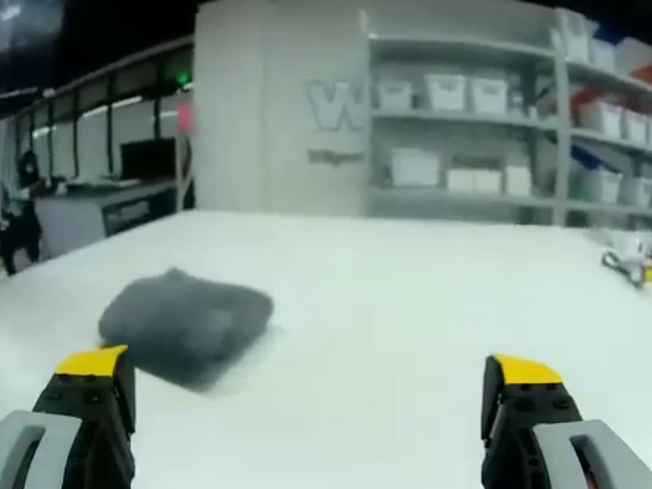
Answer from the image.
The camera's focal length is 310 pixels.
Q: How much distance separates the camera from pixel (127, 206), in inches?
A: 82.8 in
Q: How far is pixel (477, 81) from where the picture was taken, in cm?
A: 170.7 cm
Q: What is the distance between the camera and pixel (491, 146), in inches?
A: 93.6 in
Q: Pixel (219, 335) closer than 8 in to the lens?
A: no
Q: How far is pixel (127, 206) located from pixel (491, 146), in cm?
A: 311.6 cm
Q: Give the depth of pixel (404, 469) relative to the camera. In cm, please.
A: 20.9 cm
